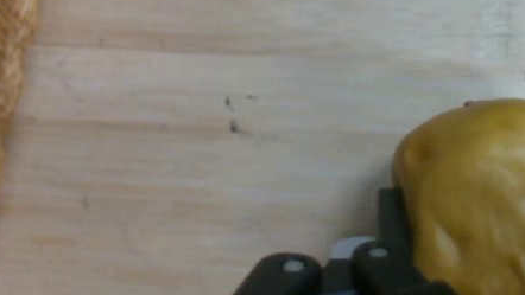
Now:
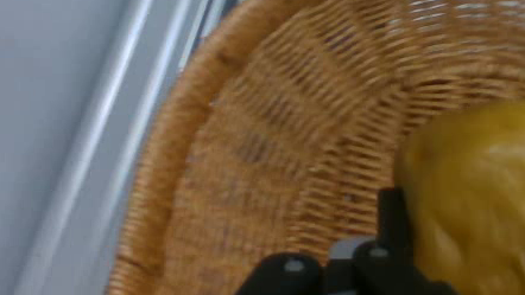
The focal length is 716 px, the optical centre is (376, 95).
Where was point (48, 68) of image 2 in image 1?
out of view
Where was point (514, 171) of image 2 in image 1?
moved
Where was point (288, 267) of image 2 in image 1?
on the gripper
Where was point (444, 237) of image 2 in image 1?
moved
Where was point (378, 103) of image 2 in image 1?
out of view
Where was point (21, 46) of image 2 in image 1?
out of view
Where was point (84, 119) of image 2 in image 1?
out of view
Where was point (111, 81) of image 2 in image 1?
out of view
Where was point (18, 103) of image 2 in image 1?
out of view
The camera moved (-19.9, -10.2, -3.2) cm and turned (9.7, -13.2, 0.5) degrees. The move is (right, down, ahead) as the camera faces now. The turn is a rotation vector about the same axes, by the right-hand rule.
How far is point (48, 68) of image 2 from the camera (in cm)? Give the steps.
Match in image 1: out of view, so can't triangulate
Depth by eye ≈ 42.3 cm
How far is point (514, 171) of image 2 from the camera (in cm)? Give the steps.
Match in image 1: it moved, so can't triangulate
Depth by eye ≈ 15.7 cm
